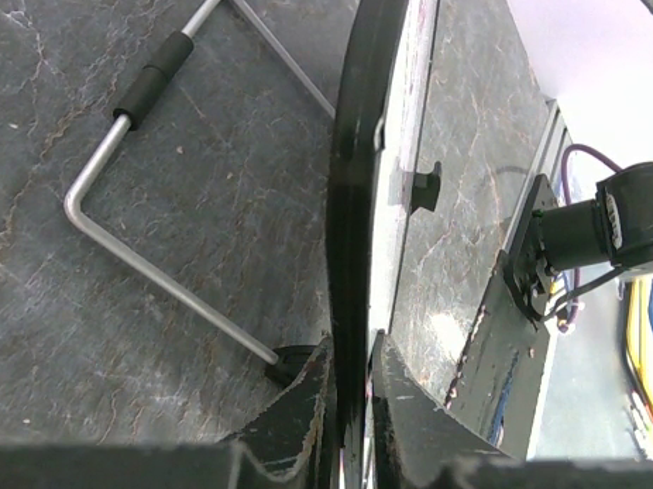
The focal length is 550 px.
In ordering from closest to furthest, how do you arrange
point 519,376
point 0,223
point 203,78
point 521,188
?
1. point 0,223
2. point 203,78
3. point 519,376
4. point 521,188

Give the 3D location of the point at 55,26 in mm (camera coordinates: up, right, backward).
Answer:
(76, -95, -204)

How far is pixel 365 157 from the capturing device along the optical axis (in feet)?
0.218

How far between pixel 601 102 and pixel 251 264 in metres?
0.669

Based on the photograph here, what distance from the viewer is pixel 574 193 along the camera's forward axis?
730 mm

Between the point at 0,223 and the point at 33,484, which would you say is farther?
the point at 0,223

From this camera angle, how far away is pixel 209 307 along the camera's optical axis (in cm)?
22.3

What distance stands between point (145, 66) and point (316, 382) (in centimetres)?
16.3

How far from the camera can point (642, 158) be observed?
78.0 centimetres

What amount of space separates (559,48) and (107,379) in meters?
0.707

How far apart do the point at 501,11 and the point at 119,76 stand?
1.829 feet

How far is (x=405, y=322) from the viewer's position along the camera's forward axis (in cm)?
33.5

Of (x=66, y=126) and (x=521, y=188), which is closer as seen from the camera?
(x=66, y=126)

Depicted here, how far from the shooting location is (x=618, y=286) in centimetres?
82.9

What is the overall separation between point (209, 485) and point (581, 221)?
1.722ft

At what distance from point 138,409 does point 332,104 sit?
7.96 inches

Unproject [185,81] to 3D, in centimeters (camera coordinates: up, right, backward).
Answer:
(6.9, -6.0, -24.4)

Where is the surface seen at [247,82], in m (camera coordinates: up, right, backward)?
(0.078, -0.038, -0.274)

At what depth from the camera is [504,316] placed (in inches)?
17.78

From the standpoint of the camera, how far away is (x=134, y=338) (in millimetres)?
196

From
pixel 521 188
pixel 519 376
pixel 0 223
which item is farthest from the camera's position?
pixel 521 188

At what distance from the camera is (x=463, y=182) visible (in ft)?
1.480
